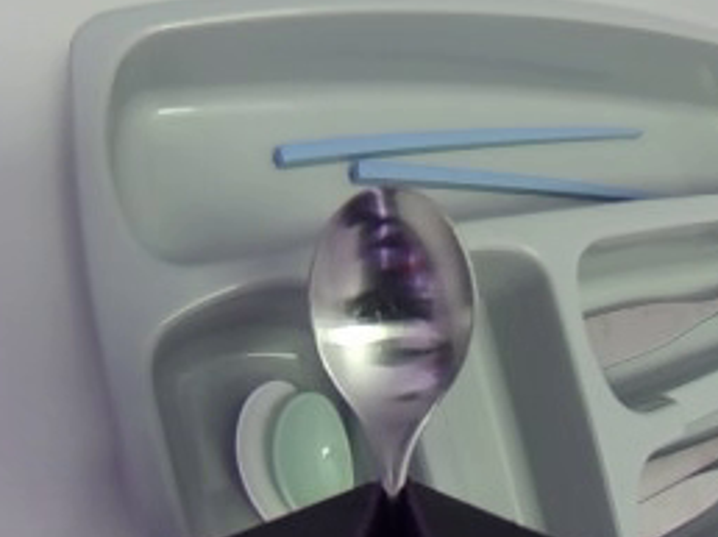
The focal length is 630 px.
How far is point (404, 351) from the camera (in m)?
0.10
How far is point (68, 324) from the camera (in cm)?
15.7
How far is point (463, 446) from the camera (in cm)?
18.1
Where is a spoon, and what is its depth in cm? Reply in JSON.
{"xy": [391, 282], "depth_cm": 9.9}
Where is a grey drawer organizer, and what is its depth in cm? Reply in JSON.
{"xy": [224, 73], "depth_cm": 18.1}
